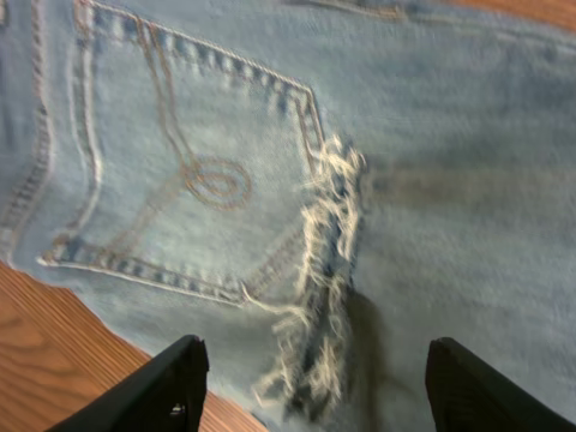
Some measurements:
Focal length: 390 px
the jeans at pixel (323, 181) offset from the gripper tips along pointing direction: 115 mm
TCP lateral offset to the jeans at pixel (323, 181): Right by 3 mm
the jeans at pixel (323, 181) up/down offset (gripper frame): Up by 4 mm
